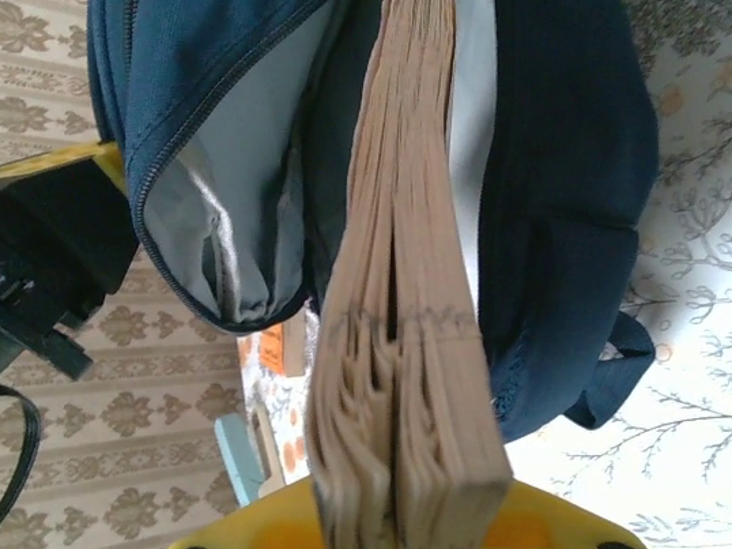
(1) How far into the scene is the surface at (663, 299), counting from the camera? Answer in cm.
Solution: 25.6
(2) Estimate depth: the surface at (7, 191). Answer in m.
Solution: 0.198
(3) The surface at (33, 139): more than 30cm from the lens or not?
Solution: yes
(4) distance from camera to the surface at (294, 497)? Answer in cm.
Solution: 7.5
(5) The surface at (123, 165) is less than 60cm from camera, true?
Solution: yes
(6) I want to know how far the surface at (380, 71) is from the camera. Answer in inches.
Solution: 3.0
